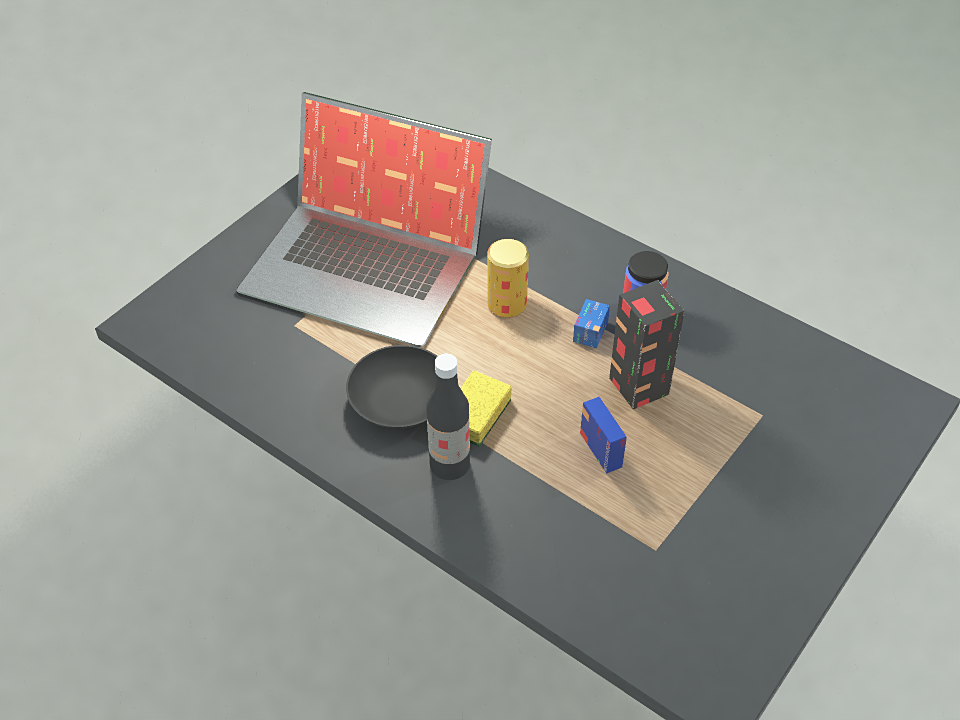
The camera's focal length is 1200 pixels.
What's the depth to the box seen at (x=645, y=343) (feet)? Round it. 6 ft
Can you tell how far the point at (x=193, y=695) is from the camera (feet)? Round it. 8 ft
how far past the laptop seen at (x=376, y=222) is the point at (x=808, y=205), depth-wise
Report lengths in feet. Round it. 4 ft
